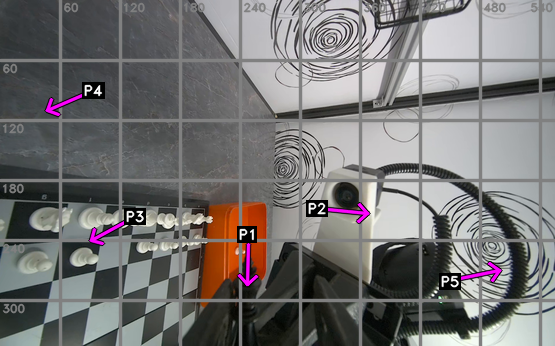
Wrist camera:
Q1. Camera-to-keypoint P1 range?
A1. 3.3 inches

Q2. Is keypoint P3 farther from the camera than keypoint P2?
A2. yes

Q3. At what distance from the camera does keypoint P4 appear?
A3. 7.1 inches

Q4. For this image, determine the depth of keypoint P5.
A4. 21.7 inches

